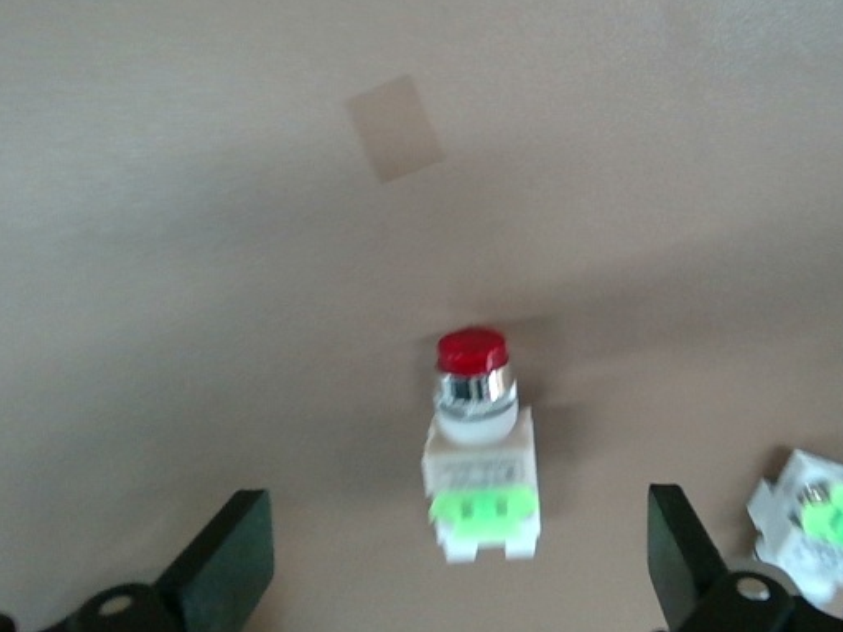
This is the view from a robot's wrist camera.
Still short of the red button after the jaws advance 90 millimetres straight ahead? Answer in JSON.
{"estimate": false}

